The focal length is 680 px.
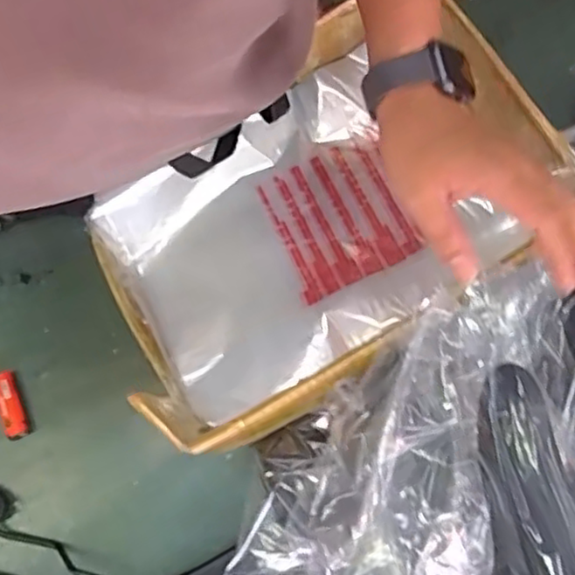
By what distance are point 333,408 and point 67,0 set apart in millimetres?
409

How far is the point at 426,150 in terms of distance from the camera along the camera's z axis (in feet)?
1.400

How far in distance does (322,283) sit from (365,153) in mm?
152

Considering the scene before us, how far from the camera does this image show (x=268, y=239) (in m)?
0.737

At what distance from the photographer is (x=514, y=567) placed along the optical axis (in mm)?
444

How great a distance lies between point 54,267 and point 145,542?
1.054 ft

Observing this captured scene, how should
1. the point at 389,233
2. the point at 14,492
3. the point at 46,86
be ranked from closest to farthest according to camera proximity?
the point at 46,86 → the point at 389,233 → the point at 14,492

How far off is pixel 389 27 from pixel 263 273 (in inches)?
13.48

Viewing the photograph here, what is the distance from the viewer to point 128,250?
29.05 inches

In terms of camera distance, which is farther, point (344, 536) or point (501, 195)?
point (344, 536)

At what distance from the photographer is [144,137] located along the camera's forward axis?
459 mm

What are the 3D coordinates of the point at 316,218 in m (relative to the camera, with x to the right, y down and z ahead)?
(0.033, -0.075, 0.731)

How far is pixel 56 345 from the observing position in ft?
2.664

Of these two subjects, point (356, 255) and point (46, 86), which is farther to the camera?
point (356, 255)

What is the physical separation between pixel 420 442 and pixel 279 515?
0.641 feet

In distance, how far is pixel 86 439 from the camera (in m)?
0.797

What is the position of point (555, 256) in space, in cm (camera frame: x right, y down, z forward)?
(16.3, -1.9, 39.6)

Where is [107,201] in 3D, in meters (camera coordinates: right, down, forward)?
(-0.180, -0.089, 0.720)

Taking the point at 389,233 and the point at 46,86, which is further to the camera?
the point at 389,233

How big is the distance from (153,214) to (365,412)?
12.49 inches

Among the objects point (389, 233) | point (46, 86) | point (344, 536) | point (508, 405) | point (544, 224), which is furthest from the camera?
point (389, 233)

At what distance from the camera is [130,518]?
2.553 feet

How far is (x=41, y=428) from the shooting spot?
0.799m
